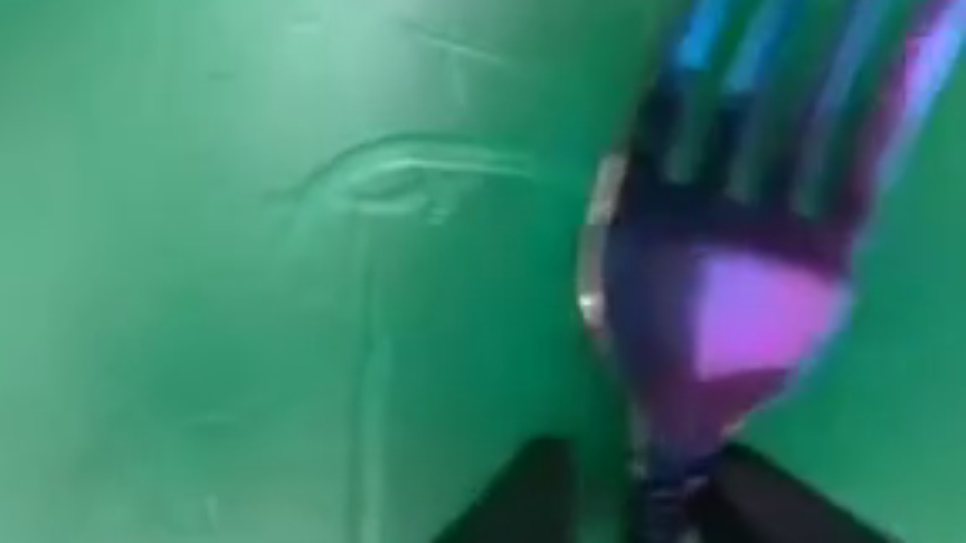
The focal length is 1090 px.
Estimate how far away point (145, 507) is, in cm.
10.2
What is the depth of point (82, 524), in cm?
10.3
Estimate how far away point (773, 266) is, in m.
0.09
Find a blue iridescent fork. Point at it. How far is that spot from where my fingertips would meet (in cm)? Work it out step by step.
Where the fingertips would meet: at (641, 492), depth ≈ 11.0 cm
Blue iridescent fork: at (719, 236), depth ≈ 8.7 cm
Ahead = object depth - fingertip depth = 8.7 - 11.0 = -2.3 cm
Right of the fingertips ≈ 0.4 cm
Down from the fingertips ≈ -2.4 cm
Total distance = sqrt(ahead^2 + right^2 + down^2) = sqrt((-2.3)^2 + 0.4^2 + (-2.4)^2) = 3.3 cm
